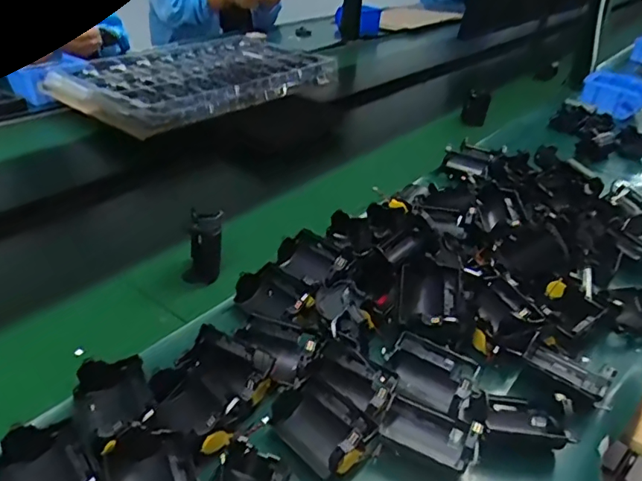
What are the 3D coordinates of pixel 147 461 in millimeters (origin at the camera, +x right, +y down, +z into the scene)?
(-121, 154, 365)

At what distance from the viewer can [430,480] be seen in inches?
15.68

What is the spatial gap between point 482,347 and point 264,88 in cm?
68.1

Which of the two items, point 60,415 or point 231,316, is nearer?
point 60,415

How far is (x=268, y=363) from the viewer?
422 millimetres

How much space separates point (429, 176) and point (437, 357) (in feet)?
1.406

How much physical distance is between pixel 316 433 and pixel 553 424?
198 mm

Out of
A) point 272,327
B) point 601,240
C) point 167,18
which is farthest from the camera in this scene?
point 167,18

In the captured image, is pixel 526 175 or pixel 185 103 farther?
pixel 185 103

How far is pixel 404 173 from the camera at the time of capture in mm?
839

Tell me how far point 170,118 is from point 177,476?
2.029 feet

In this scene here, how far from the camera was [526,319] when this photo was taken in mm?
490

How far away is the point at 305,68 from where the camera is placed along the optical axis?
1.111 metres

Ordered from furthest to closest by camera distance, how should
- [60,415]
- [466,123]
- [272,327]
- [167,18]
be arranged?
[167,18], [466,123], [272,327], [60,415]

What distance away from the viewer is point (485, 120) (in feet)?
3.540

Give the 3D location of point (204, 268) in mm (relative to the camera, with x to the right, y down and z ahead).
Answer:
(-128, 31, 575)

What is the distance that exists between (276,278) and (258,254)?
0.234ft

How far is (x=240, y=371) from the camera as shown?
0.424 meters

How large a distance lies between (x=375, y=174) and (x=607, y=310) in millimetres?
430

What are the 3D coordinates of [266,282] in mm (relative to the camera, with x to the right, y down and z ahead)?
(-55, 42, 524)

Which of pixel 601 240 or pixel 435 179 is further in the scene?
pixel 435 179

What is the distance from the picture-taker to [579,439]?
1.418 feet

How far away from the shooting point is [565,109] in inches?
42.79
